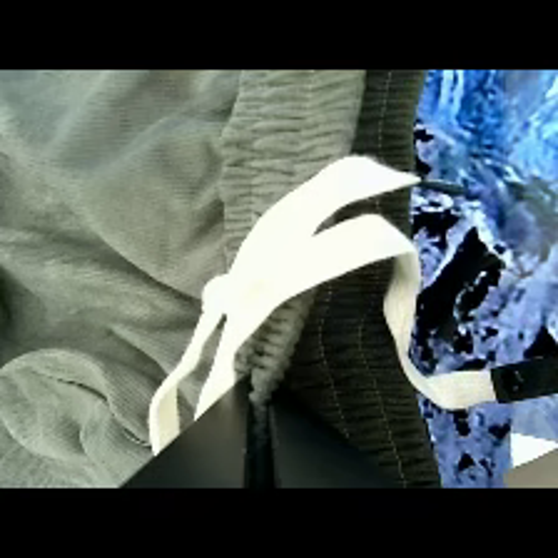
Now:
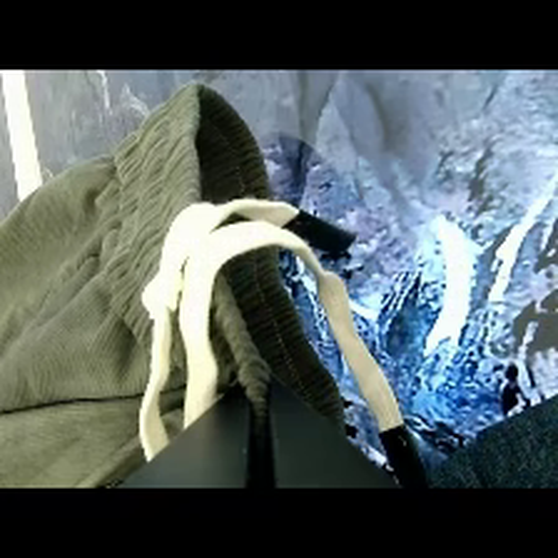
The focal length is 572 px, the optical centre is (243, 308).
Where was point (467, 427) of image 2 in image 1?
out of view
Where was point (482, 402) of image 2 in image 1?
out of view
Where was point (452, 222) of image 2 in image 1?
out of view
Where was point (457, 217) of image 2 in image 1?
out of view
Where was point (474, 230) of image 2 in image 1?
out of view
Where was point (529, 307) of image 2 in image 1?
out of view
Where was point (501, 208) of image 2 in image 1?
out of view
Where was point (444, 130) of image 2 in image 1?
out of view
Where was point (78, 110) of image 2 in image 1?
out of view
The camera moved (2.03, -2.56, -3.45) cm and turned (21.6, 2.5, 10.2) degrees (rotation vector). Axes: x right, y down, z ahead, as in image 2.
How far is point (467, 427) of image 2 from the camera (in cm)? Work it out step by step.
Match in image 1: out of view, so can't triangulate
Depth ≈ 23.1 cm
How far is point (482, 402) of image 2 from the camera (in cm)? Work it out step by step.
Match in image 1: out of view, so can't triangulate
Depth ≈ 22.9 cm
